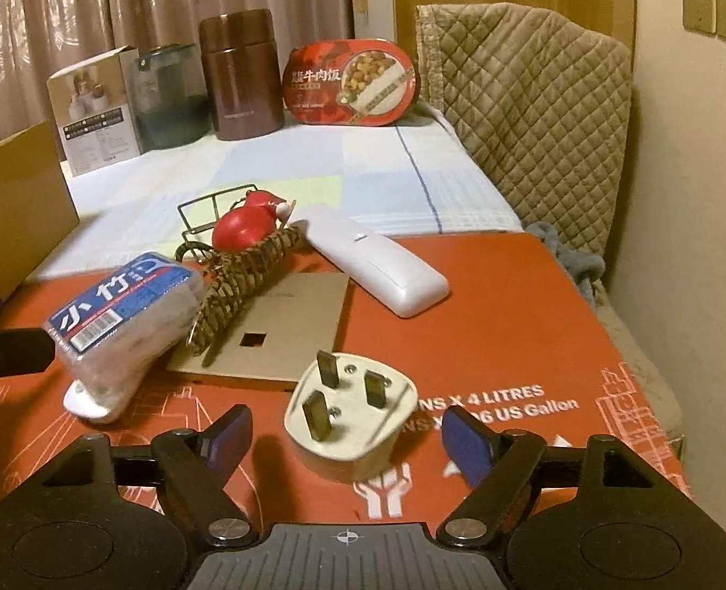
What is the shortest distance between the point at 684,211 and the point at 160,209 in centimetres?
82.2

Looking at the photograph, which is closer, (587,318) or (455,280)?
(587,318)

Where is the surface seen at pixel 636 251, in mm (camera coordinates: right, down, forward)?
(585, -99, 716)

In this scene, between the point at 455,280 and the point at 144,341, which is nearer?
the point at 144,341

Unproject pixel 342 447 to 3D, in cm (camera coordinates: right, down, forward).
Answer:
(-0.7, 5.5, 14.0)

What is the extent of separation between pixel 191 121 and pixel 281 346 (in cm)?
51.0

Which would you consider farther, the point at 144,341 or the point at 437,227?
the point at 437,227

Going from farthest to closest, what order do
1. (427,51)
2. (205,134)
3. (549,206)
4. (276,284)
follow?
(549,206)
(205,134)
(427,51)
(276,284)

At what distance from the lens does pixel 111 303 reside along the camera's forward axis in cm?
17.5

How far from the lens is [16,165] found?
10.42 inches

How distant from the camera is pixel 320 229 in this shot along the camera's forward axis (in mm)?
284

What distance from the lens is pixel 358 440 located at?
5.57 inches

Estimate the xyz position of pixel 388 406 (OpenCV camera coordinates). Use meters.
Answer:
(0.010, 0.043, 0.151)

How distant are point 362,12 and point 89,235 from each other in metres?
0.876

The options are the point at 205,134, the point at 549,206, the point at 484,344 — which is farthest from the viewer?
the point at 549,206

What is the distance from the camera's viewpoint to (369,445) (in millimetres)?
140

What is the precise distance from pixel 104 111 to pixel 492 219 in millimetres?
579

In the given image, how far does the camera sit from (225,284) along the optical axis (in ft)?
0.695

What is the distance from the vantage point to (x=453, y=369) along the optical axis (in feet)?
0.633

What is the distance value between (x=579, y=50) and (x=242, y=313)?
2.286ft

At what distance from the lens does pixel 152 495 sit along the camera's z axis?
0.126 meters

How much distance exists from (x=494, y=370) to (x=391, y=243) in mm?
107

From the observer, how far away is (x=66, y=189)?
34.6 cm
